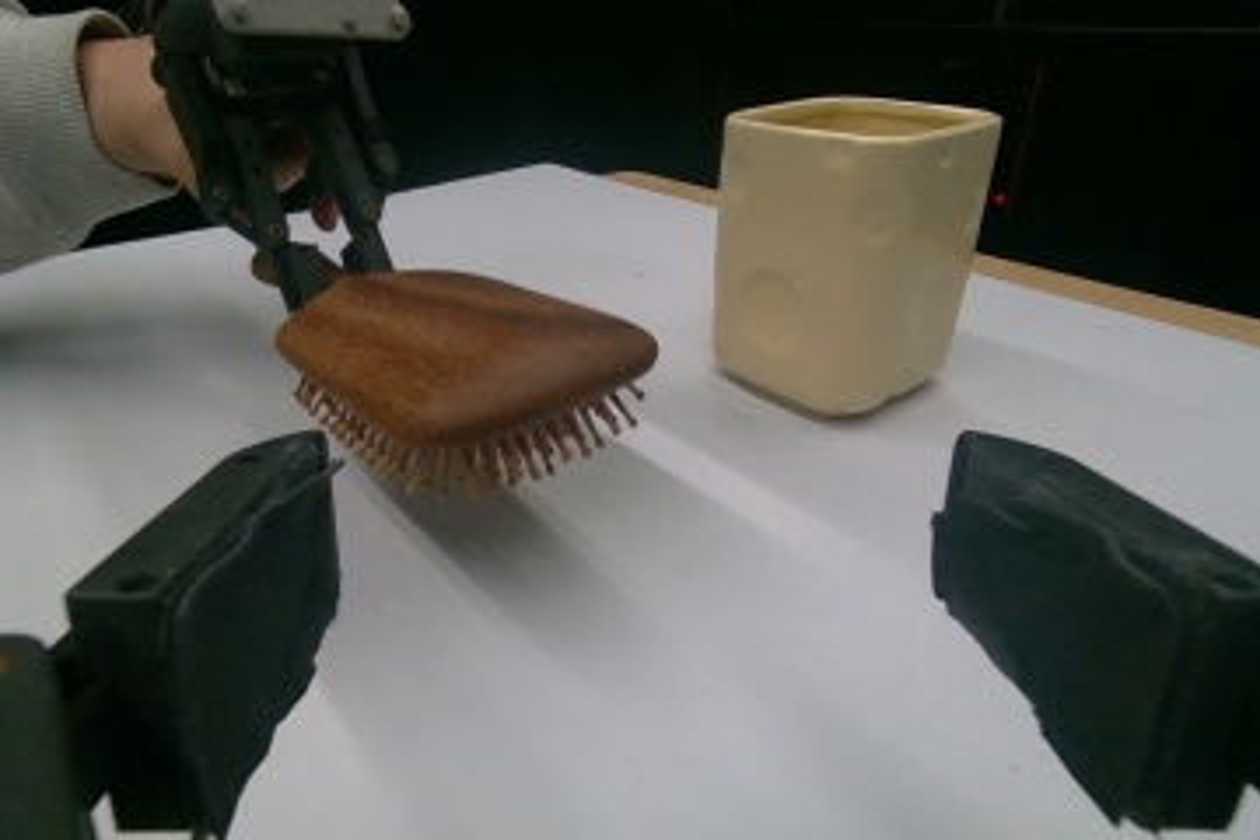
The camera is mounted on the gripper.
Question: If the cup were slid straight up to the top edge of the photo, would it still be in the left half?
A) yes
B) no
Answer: B)

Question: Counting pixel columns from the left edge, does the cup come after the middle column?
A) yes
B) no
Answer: A)

